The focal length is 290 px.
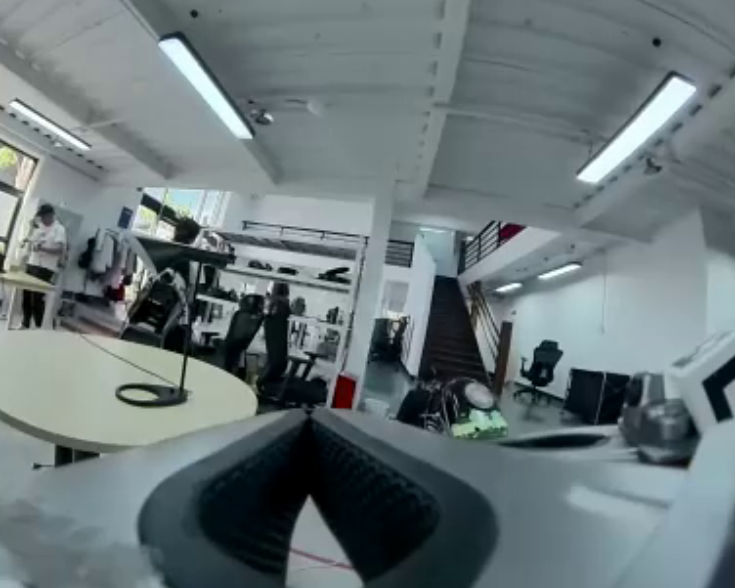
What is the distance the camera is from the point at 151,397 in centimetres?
60.3

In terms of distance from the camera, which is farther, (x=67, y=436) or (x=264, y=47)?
(x=264, y=47)

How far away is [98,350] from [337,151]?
8.320 ft

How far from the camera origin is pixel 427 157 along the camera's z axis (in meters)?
2.345

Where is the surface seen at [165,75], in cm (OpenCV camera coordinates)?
(-147.9, -169.5, 153.0)

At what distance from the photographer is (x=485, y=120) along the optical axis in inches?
77.80

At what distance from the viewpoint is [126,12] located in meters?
0.915

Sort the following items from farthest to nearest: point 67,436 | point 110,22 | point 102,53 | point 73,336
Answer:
point 102,53 > point 110,22 > point 73,336 > point 67,436

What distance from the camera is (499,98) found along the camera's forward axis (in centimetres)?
172.1

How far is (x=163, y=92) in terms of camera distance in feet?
5.653

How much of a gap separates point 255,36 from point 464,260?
489.9cm

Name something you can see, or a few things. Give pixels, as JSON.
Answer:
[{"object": "lamp", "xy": [186, 335]}]

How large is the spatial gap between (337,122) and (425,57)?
3.041ft

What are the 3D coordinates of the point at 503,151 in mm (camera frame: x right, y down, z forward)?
(1201, -1165, 2325)

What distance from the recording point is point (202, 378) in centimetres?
89.2

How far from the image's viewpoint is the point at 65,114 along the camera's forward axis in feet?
5.030

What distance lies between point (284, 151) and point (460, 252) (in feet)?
12.435
